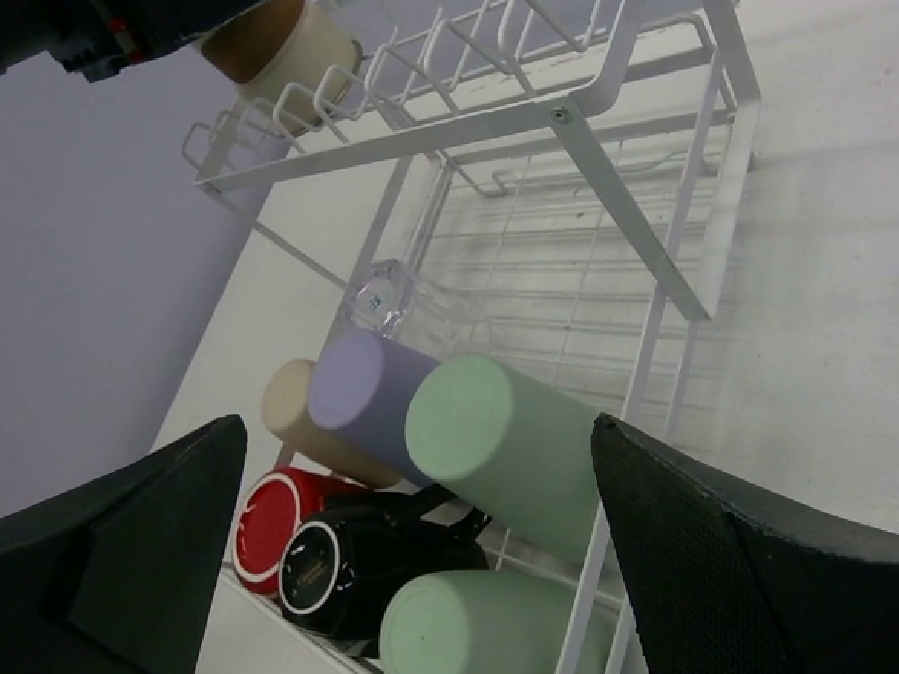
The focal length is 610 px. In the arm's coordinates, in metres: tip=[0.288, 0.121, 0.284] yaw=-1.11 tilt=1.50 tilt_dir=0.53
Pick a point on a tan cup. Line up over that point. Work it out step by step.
Tan cup: pixel (288, 422)
Spot straight below the gripper: (736, 586)
Offset right in the image: about -0.204 m
Offset up in the image: about 0.101 m
Image right, in the arm's axes = (cos(yaw), sin(yaw)) = (cos(-1.11), sin(-1.11)) = (0.445, -0.896)
Image up, in the arm's axes = (-sin(yaw), cos(yaw)) = (0.896, 0.445)
Move = offset right * image right + offset up * image up = -0.204 * (0.445, -0.896) + 0.101 * (0.896, 0.445) = (0.000, 0.228) m
Goal = tip + move = (0.288, 0.121) + (0.000, 0.228) = (0.288, 0.349) m
Distance to move = sqrt(0.000^2 + 0.228^2) = 0.228 m
Lined up before moving (within 0.02 m)? 0.228 >= 0.02, so no
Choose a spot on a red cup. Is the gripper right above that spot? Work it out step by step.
Red cup: pixel (288, 495)
Spot straight below the gripper: (736, 586)
Offset right in the image: about -0.220 m
Offset up in the image: about 0.062 m
Image right, in the arm's axes = (cos(yaw), sin(yaw)) = (cos(-1.11), sin(-1.11)) = (0.445, -0.896)
Image up, in the arm's axes = (-sin(yaw), cos(yaw)) = (0.896, 0.445)
Move = offset right * image right + offset up * image up = -0.220 * (0.445, -0.896) + 0.062 * (0.896, 0.445) = (-0.042, 0.225) m
Goal = tip + move = (0.288, 0.121) + (-0.042, 0.225) = (0.246, 0.346) m
Distance to move = sqrt((-0.042)^2 + 0.225^2) = 0.229 m
Lined up (within 0.02 m)? 0.229 >= 0.02, so no
